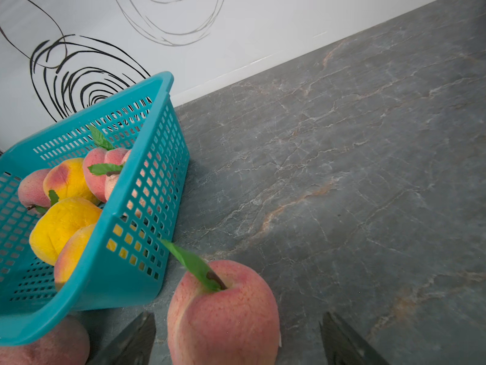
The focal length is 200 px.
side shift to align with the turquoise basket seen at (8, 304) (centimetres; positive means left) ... 32
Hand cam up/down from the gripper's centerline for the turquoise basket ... down
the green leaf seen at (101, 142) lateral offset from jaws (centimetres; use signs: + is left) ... 19
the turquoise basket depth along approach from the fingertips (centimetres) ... 12
